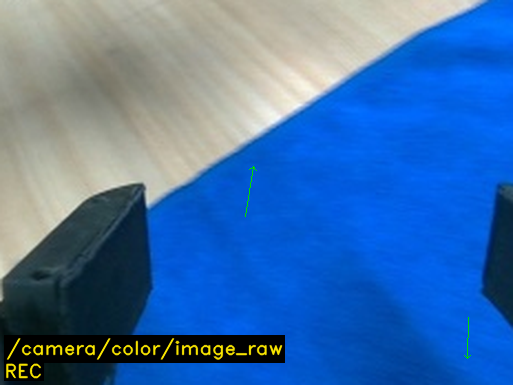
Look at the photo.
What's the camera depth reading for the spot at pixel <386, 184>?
Approx. 0.174 m.
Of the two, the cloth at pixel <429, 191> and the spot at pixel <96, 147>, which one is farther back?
The spot at pixel <96, 147>.
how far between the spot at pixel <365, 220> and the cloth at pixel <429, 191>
Approx. 0.026 m.
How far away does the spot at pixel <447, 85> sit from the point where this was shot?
Approx. 0.194 m.
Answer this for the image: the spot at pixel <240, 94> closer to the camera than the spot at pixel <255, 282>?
No.
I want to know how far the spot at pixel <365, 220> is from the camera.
Approx. 0.168 m.
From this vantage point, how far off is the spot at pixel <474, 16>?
Approx. 0.213 m.
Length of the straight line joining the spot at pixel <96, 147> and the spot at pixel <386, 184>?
Approx. 0.122 m.
